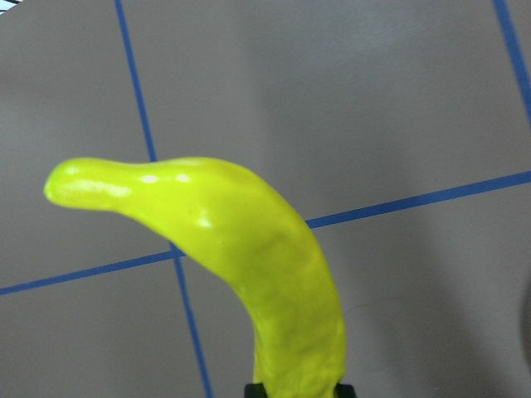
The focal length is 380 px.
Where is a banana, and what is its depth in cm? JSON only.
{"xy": [205, 203], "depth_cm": 11.3}
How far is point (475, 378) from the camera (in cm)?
36.4
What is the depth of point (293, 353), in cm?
13.5
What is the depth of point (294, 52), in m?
0.413
